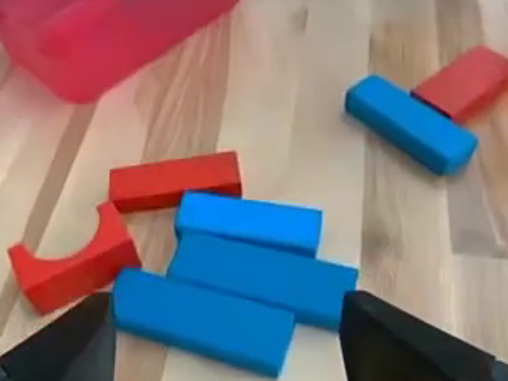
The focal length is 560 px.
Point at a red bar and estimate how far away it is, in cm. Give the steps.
Position in the image: (151, 185)
Opposite edges: (111, 192), (237, 173)
Apparent size = sqrt((237 - 111)^2 + (192 - 173)^2) = 127 px
Actual size: about 7.3 cm
Distance from the camera = focal length * actual size / apparent size = 560 * 7.3 / 127 = 32.2 cm
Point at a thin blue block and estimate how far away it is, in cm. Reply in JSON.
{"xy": [298, 282], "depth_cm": 26.4}
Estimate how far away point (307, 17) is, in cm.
40.6
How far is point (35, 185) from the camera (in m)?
0.350
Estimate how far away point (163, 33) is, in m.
0.392
